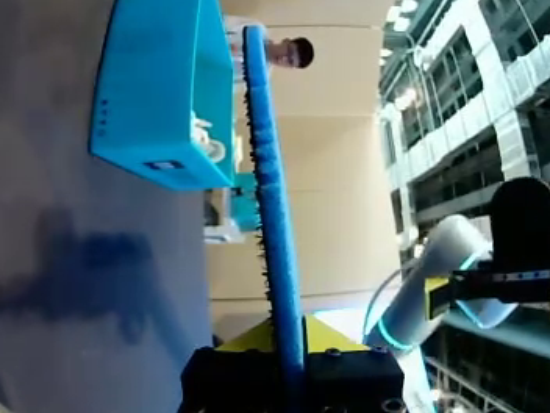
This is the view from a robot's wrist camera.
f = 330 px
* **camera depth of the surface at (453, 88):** 5.59 metres
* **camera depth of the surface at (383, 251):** 2.43 metres
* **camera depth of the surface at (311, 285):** 2.35 metres
